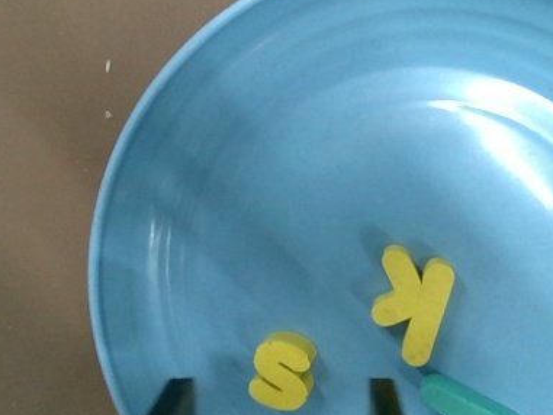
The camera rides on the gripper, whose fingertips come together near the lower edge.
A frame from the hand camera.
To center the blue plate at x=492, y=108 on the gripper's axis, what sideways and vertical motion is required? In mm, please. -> It's 62 mm right and 87 mm up.
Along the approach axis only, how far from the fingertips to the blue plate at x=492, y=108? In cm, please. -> I'd say 0.6 cm.
